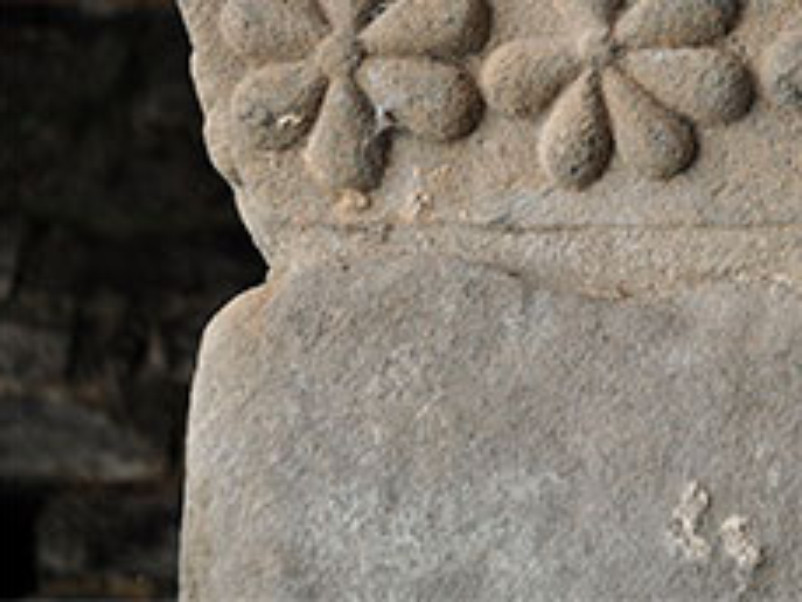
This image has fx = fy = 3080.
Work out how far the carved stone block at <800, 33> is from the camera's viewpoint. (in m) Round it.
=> 1.17 metres
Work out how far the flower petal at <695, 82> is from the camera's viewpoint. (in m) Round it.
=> 1.17 metres
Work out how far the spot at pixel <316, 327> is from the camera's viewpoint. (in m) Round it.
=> 1.17 metres
